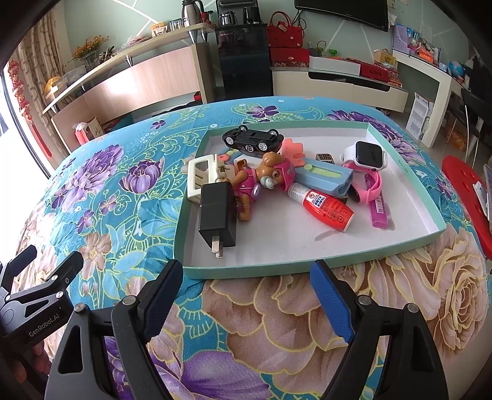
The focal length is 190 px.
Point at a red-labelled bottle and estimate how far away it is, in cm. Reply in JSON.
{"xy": [326, 208], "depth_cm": 17.2}
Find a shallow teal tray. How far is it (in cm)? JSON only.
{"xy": [197, 271], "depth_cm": 14.6}
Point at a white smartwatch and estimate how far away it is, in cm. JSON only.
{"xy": [367, 155], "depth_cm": 18.1}
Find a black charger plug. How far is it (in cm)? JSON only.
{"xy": [217, 212], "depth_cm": 16.2}
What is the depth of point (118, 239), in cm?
20.4
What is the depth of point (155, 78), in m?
1.077
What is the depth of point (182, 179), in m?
0.259
